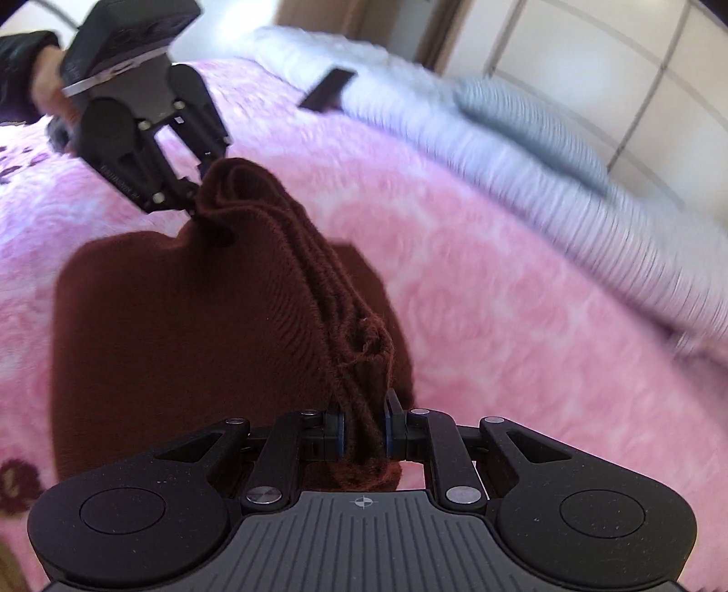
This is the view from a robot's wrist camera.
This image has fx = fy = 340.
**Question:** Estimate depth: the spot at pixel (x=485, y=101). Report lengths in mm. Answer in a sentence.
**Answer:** The depth of the spot at pixel (x=485, y=101) is 605 millimetres.

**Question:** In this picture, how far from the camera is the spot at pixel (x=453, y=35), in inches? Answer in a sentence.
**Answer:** Looking through the camera, the spot at pixel (x=453, y=35) is about 61.4 inches away.

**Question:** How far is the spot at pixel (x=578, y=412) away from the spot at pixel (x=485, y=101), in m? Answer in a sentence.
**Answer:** The segment joining the spot at pixel (x=578, y=412) and the spot at pixel (x=485, y=101) has a length of 0.639 metres.

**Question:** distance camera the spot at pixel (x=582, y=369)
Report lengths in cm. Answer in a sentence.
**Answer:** The camera sees the spot at pixel (x=582, y=369) at a depth of 42.6 centimetres.

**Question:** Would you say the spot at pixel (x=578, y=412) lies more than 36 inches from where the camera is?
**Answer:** No.

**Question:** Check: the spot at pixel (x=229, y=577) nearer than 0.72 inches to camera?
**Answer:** No.

